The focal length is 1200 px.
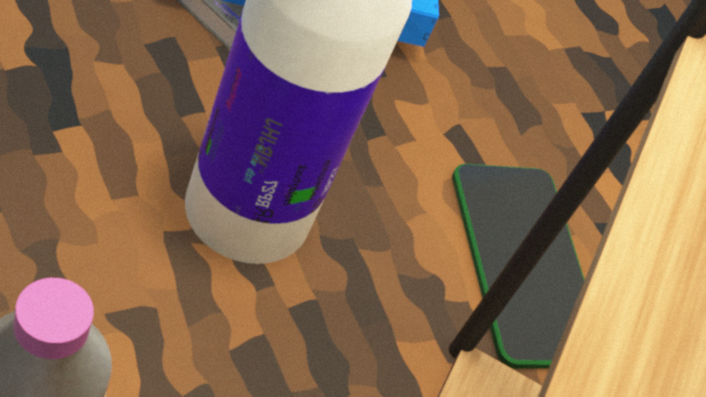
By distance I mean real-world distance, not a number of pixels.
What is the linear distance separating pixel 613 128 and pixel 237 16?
1.055 feet

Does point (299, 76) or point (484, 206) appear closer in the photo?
point (299, 76)

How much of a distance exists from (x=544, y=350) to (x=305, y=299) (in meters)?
0.144

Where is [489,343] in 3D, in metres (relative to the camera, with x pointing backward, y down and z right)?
(-0.706, 0.085, 0.080)

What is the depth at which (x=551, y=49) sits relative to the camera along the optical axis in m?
0.884

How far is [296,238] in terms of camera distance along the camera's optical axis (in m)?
0.687

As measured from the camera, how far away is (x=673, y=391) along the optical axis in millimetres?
376

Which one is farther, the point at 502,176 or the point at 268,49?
the point at 502,176

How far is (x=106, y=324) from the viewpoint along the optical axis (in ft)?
2.095

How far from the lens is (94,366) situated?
19.65 inches

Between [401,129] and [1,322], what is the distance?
352 millimetres

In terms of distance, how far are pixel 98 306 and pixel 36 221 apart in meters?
0.062

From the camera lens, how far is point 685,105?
463mm

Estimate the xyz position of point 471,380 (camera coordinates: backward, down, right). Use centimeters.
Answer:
(-67.3, 10.2, 6.6)

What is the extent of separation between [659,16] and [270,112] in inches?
18.23

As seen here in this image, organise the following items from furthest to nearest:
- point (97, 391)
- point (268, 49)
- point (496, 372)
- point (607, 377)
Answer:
point (496, 372) > point (268, 49) > point (97, 391) > point (607, 377)

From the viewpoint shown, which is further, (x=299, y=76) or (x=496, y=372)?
(x=496, y=372)

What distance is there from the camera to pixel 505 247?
0.743 m

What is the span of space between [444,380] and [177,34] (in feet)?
0.937

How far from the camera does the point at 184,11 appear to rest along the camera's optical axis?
2.611 feet

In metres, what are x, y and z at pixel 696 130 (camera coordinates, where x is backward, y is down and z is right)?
(-0.456, -0.026, 0.130)

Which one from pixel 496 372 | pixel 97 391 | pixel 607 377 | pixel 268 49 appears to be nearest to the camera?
pixel 607 377

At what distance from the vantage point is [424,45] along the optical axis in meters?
0.815
